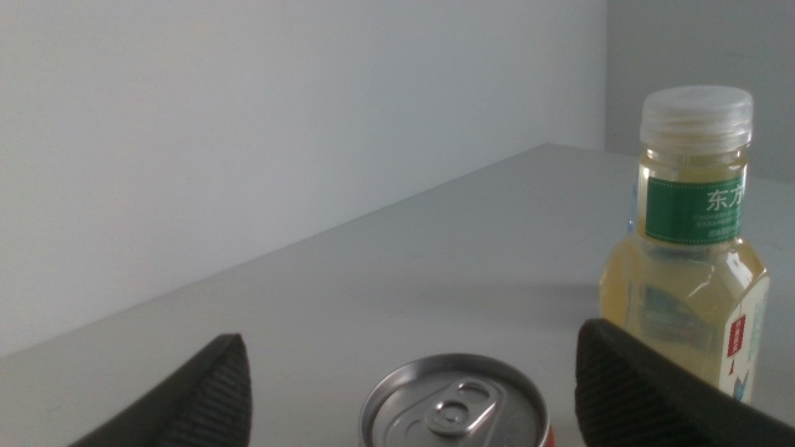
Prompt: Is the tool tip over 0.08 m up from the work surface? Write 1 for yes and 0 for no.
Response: 1

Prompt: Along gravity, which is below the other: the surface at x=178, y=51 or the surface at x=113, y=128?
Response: The surface at x=113, y=128 is lower.

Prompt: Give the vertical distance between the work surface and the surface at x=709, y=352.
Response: It's 0.106 m up.

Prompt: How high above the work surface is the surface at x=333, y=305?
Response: It's 0.000 m up.

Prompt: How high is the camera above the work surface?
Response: It's 0.267 m up.

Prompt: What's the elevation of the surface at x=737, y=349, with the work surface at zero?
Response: Its height is 0.103 m.

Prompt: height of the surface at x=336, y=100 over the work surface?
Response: It's 0.150 m up.

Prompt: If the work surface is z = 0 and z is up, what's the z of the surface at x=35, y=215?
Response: Its height is 0.115 m.

